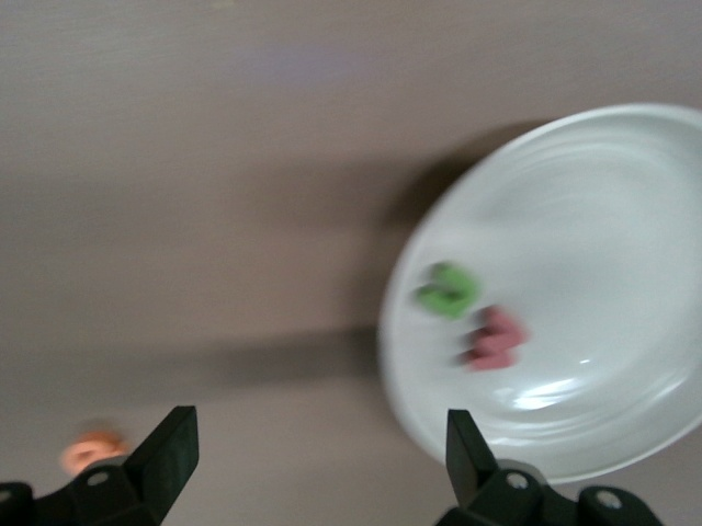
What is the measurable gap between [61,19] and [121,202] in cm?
7.2

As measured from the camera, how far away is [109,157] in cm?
18.1

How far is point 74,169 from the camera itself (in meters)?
0.18

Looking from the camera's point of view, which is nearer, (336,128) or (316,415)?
(336,128)

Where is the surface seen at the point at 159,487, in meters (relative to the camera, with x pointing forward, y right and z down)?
(0.120, -0.055, 0.064)

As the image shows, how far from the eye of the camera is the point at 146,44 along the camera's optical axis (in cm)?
16.8

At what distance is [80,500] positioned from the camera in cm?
9.8

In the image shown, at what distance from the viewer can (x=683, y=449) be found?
0.27m

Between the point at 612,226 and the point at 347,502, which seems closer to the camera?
the point at 612,226

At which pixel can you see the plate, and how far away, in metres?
(572, 219), 0.202 metres

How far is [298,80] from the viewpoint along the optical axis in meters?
0.18

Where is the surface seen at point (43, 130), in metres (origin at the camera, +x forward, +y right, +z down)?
(0.176, -0.130, -0.056)

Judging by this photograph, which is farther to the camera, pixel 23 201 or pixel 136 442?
pixel 136 442

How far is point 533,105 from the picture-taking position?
18.9cm

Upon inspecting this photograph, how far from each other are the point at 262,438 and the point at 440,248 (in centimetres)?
14.6

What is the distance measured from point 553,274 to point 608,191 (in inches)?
1.82

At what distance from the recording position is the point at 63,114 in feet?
0.57

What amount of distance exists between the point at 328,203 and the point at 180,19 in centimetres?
9.4
